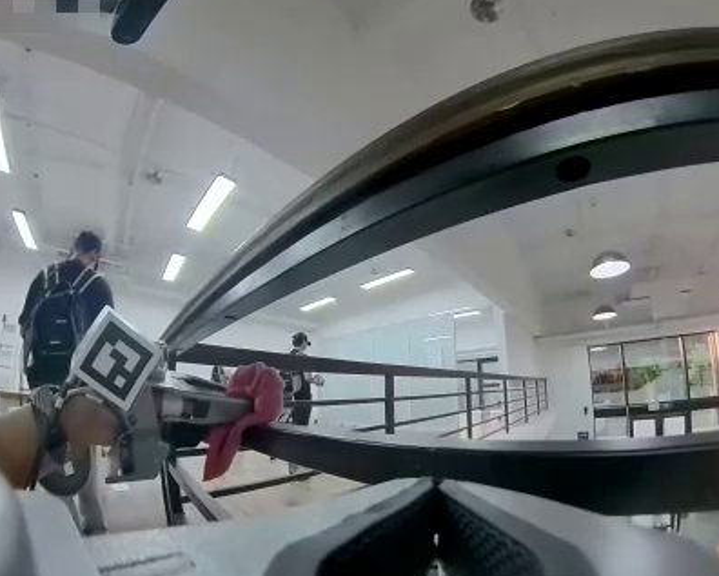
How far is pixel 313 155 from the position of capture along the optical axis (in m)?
1.641

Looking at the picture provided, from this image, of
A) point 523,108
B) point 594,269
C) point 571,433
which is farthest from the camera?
point 571,433

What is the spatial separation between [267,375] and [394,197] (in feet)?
0.827

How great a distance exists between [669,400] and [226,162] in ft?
29.929

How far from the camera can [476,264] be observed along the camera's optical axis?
296.0cm

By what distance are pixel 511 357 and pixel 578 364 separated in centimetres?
266.2

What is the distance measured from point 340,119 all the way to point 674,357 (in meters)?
7.653

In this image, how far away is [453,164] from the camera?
0.160m

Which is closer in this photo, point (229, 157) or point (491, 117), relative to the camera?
point (491, 117)

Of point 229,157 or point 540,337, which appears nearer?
point 229,157

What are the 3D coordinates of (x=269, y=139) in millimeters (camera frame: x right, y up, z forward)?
(-507, 807, 1502)

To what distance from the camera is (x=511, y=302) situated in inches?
148.30

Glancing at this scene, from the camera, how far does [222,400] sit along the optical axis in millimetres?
288

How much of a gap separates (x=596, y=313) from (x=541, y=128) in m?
5.863

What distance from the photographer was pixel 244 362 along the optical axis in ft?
3.549

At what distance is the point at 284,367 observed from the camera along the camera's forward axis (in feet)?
3.917

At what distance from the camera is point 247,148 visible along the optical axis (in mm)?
3096

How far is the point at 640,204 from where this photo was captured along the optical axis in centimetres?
228.5

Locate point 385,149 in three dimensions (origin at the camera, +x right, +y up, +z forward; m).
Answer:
(0.015, 0.101, 0.199)

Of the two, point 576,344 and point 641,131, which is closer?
point 641,131

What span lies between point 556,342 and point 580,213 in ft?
12.849

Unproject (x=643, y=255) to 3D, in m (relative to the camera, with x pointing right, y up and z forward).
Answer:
(4.313, 0.790, 2.923)

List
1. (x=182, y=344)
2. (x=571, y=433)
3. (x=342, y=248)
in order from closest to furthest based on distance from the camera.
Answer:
(x=342, y=248), (x=182, y=344), (x=571, y=433)
